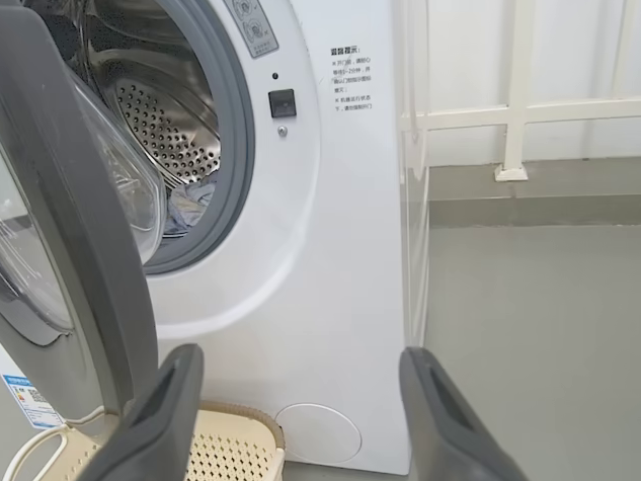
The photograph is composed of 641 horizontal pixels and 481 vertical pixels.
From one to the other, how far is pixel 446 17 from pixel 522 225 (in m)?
0.478

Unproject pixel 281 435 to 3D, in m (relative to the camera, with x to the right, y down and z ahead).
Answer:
(-0.040, 0.202, 0.494)

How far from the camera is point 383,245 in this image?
439mm

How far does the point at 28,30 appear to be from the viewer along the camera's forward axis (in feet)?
0.681

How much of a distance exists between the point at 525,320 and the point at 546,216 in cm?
36.4

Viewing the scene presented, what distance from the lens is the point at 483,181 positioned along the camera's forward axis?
1.155m

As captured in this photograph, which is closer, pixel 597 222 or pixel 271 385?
pixel 271 385

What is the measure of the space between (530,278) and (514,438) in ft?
1.311

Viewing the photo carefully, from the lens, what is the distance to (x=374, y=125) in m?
0.398

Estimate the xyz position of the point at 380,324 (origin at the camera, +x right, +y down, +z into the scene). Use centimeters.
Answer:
(5.8, 8.2, 47.6)

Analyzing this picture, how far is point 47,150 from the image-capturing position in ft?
0.673

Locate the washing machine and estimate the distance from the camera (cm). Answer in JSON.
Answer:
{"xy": [337, 320], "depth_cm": 48.5}

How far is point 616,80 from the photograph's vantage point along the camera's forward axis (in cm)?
108.7

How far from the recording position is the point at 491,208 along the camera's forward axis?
1.105 m

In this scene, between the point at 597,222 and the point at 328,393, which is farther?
the point at 597,222

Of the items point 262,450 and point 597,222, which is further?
point 597,222

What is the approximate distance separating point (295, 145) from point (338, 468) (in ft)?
1.273

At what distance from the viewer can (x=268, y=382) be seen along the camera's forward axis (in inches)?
21.32
